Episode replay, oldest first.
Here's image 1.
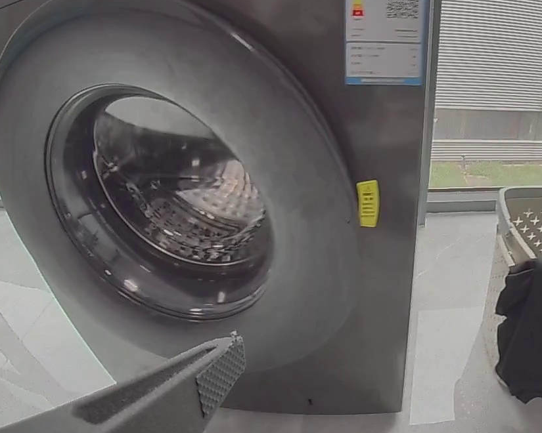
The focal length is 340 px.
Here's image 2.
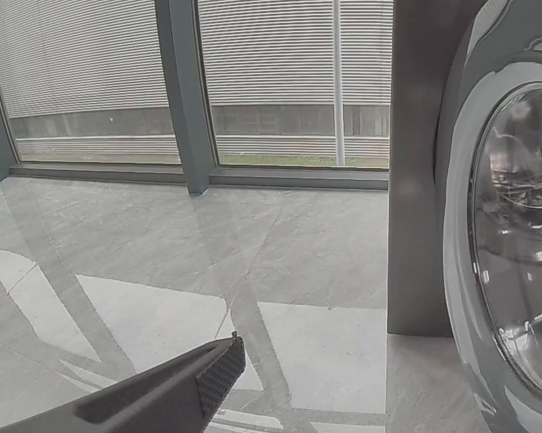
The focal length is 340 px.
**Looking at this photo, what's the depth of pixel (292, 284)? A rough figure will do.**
Roughly 0.93 m

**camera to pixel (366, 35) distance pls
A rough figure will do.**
Roughly 1.03 m

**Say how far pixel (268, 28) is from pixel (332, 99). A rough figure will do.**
Roughly 0.35 m

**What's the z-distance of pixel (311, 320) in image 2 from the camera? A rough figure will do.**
Roughly 0.81 m

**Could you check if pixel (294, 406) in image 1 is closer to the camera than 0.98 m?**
Yes

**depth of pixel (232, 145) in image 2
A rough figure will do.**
Roughly 1.46 m

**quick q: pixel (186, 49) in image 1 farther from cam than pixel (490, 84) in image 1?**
No

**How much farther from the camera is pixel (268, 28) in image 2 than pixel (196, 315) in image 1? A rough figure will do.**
0.66 m

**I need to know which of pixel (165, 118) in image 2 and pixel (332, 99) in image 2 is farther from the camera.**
Pixel (165, 118) in image 2

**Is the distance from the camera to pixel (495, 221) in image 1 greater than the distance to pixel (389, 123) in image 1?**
Yes

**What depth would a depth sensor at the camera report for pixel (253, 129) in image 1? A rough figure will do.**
Roughly 0.28 m

